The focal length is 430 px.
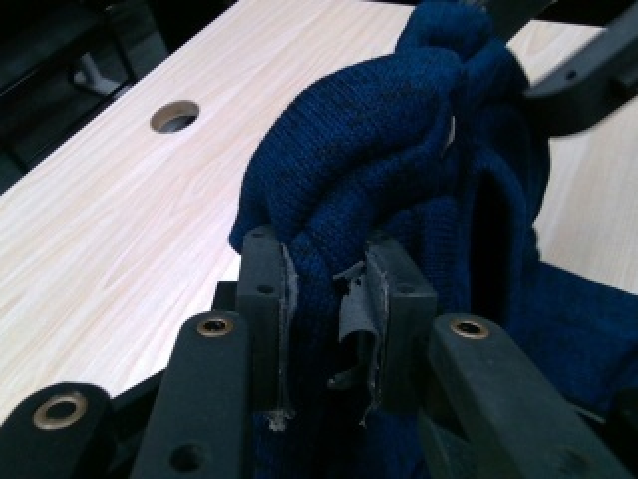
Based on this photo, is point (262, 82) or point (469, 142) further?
point (262, 82)

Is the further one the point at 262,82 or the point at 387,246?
the point at 262,82

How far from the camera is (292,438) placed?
89 millimetres

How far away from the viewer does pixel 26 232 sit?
1.095 ft

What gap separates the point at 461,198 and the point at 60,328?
0.274 meters

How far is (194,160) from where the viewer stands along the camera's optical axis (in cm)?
36.5

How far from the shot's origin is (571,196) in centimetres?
29.9

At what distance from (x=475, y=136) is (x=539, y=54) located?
0.337 meters

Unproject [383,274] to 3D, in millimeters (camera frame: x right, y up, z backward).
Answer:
(12, -6, -81)

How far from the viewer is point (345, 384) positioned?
86 mm

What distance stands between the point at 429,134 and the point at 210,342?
0.065m

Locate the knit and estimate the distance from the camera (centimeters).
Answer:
(375, 150), 9.1 centimeters

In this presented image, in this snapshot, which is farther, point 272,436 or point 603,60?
point 603,60

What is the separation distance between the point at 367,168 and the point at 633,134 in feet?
1.060

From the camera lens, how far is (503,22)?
165 mm

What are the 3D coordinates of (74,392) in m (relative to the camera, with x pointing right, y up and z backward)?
(-0.034, -0.021, -0.057)

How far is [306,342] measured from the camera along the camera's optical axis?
8.7 cm

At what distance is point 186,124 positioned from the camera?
1.304 ft
